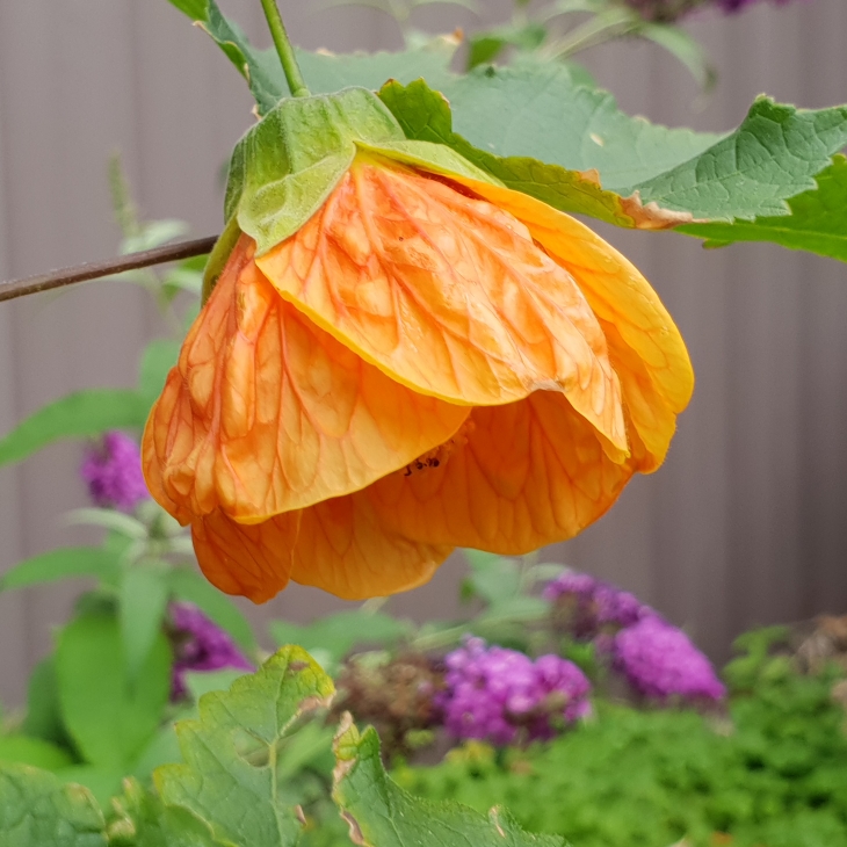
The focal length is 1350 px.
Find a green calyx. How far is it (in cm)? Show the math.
Pixel: (313, 165)
Opposite edges: (225, 204), (399, 125)
Size in pixels = sqrt((399 - 225)^2 + (204 - 125)^2) = 191 px
Real size ≈ 2.0 cm
Distance = focal length * real size / size in pixels = 1350 * 2.0 / 191 = 14.1 cm
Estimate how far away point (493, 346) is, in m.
0.13
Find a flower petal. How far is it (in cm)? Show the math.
Pixel: (444, 294)
Opposite edges: (309, 221), (619, 388)
Size in pixels = sqrt((619 - 309)^2 + (388 - 221)^2) = 352 px
Real size ≈ 3.5 cm
Distance = focal length * real size / size in pixels = 1350 * 3.5 / 352 = 13.4 cm
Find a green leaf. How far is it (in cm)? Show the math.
Pixel: (519, 169)
Opposite edges: (379, 95), (672, 225)
Size in pixels = sqrt((672 - 379)^2 + (225 - 95)^2) = 321 px
Real size ≈ 3.3 cm
Distance = focal length * real size / size in pixels = 1350 * 3.3 / 321 = 13.9 cm
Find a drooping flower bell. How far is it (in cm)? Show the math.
Pixel: (403, 367)
Opposite edges: (157, 404), (677, 330)
Size in pixels = sqrt((677 - 157)^2 + (404 - 330)^2) = 525 px
Real size ≈ 5.2 cm
Distance = focal length * real size / size in pixels = 1350 * 5.2 / 525 = 13.4 cm
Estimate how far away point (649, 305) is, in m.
0.14
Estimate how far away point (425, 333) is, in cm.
13.0
